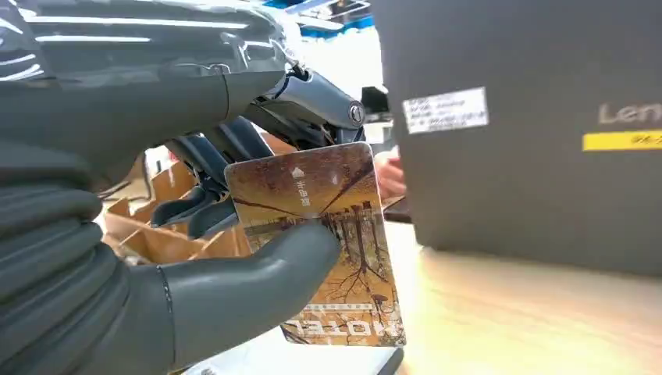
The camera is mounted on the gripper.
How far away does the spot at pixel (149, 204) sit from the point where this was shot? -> That's 35.0cm.
